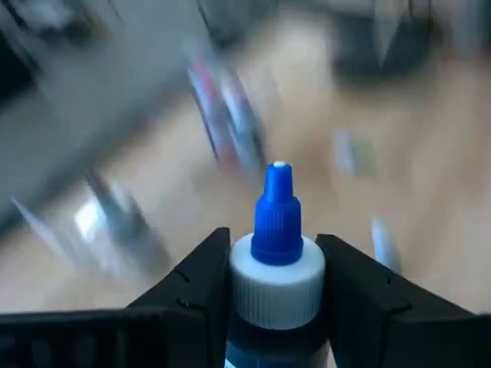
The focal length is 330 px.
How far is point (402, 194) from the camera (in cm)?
35.2
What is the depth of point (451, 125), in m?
0.401
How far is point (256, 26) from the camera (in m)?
0.617
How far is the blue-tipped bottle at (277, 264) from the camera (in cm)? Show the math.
Actual span ≈ 2.5 cm
Edge pixels: (230, 264), (324, 264)
Apparent span = 324 - 230 = 94 px
Depth = focal length * actual span / apparent span = 330 * 2.5 / 94 = 8.8 cm
